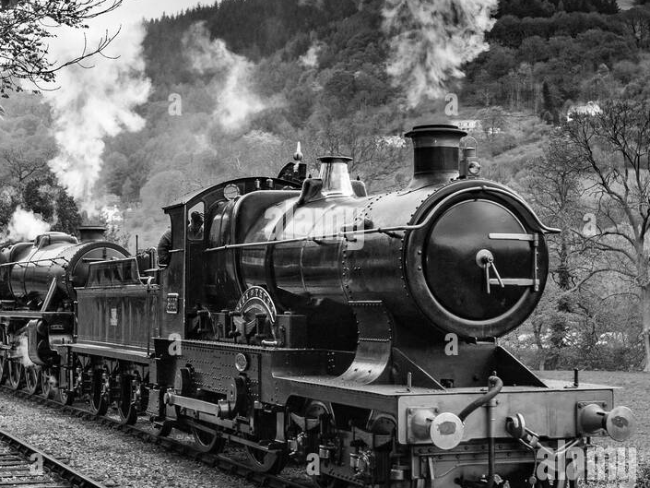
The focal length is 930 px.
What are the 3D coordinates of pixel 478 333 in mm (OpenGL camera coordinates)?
(1380, -808, -8373)

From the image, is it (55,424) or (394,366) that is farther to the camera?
(55,424)

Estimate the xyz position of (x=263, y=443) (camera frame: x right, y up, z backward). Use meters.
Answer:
(-0.71, -2.27, -10.51)

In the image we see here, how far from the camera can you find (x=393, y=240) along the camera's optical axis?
824cm

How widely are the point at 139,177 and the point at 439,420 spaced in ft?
205

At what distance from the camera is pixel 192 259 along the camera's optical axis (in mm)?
12338

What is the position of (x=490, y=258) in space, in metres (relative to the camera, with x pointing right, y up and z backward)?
(1.47, -0.13, -8.30)

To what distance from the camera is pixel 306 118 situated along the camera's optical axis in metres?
63.3

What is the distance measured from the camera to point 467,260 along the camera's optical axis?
27.1ft

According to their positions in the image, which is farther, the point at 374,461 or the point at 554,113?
the point at 554,113

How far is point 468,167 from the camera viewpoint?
28.6ft

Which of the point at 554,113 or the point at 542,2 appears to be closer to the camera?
the point at 554,113

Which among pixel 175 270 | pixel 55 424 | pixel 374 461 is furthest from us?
pixel 55 424

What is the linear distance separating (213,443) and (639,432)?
7332 millimetres

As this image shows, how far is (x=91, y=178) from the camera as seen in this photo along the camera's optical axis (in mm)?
38819

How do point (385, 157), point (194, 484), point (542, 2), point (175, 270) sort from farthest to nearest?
point (542, 2) > point (385, 157) > point (175, 270) > point (194, 484)

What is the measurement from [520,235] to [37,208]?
39.3 metres

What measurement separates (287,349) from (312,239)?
1.19 meters

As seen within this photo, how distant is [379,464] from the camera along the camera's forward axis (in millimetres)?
8052

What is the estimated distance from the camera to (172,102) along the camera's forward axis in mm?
17497

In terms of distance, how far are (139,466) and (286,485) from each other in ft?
9.06

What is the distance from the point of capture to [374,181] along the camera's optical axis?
35.9m

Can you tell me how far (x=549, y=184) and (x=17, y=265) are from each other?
19.0 m
